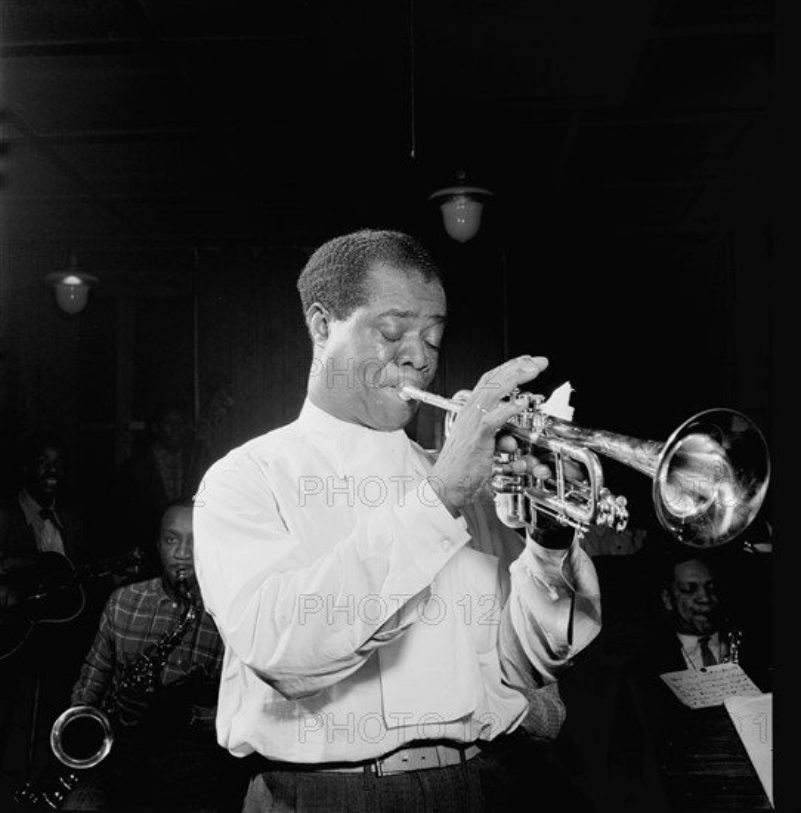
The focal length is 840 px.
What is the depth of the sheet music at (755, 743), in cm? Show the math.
Edges: (769, 693), (771, 809)
Real span ≈ 34.4 cm
Span in the image = √((771 - 769)² + (809 - 693)²) = 116 px
Depth = focal length · real span / span in the image = 840 · 34.4 / 116 = 249.1 cm
